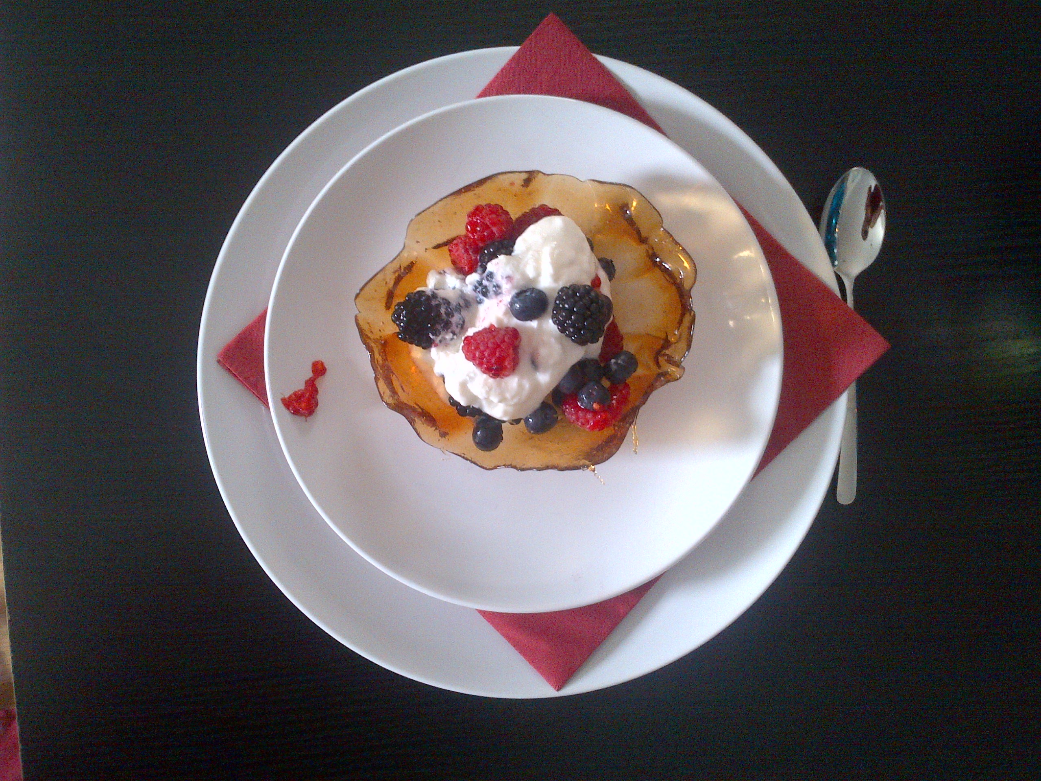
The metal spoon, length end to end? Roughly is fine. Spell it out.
one hundred forty-five millimetres

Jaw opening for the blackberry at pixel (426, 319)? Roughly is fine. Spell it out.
twenty-three millimetres

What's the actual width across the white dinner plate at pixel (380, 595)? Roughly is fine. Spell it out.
two hundred sixty-eight millimetres

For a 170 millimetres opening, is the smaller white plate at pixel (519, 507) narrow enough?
no

